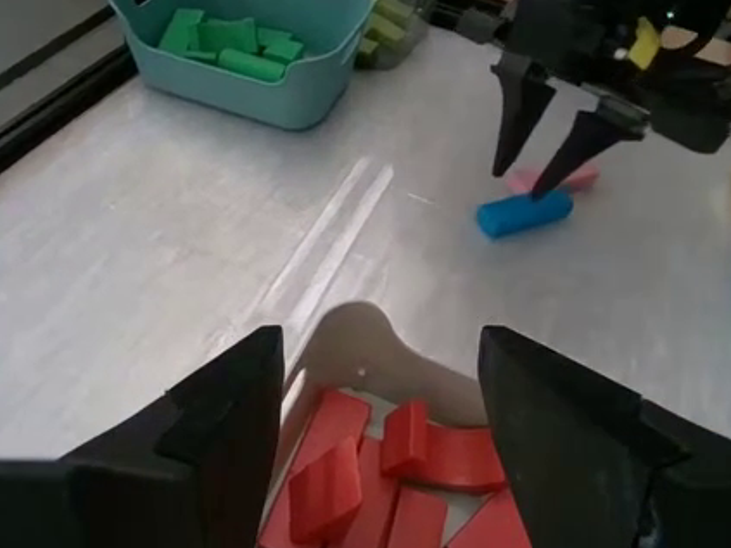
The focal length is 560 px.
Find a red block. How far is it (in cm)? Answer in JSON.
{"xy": [420, 509], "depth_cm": 28.9}
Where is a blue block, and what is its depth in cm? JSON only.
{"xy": [515, 215], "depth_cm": 43.4}
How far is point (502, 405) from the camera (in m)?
0.09
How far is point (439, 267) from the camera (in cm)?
41.7
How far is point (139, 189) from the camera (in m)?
0.44
